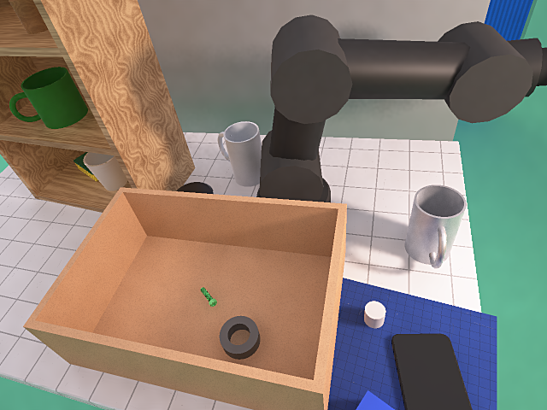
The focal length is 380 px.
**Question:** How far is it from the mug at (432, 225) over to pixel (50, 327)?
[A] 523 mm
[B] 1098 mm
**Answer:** [A]

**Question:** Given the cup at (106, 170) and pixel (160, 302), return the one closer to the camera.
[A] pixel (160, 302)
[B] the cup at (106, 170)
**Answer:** [A]

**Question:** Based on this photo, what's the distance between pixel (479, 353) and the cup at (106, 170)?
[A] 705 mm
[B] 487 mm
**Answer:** [A]

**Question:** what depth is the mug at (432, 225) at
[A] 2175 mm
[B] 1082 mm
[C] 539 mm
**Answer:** [C]

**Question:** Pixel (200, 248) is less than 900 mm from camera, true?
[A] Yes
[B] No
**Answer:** [A]

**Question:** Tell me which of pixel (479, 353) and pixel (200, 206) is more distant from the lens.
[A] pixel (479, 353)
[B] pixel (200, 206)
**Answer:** [B]

